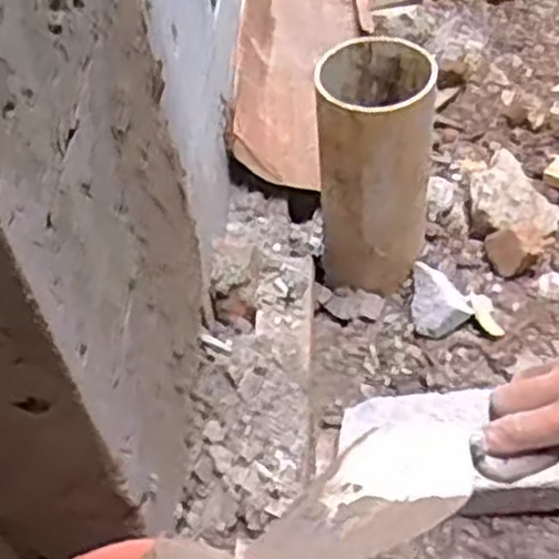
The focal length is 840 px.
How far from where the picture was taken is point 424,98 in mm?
756

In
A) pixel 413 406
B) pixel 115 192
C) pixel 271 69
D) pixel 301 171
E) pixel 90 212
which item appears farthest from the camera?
pixel 271 69

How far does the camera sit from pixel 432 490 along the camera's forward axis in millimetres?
442

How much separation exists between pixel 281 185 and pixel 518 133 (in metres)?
0.324

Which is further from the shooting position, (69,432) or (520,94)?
(520,94)

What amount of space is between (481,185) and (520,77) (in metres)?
0.294

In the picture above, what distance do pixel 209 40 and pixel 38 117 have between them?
52.7 cm

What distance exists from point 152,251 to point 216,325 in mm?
289

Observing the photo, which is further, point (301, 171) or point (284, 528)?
point (301, 171)

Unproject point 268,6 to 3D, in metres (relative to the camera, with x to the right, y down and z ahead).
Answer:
(-0.016, -0.405, 1.228)

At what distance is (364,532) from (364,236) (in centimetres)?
49.8

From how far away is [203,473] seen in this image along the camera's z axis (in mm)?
752

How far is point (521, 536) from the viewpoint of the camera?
0.754 m

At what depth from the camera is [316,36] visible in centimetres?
121.6

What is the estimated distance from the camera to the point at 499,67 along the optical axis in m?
1.192

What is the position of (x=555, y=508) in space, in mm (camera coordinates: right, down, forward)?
(248, 206, 761)

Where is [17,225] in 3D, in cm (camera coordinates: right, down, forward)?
(-11.3, -2.3, 36.0)

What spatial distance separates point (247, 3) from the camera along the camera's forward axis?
3.807ft

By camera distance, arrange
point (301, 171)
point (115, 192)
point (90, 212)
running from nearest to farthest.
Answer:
point (90, 212)
point (115, 192)
point (301, 171)

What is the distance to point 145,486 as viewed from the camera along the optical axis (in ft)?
1.963

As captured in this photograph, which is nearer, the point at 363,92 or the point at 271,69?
the point at 363,92

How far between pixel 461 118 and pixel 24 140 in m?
0.858

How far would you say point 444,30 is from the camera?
1273mm
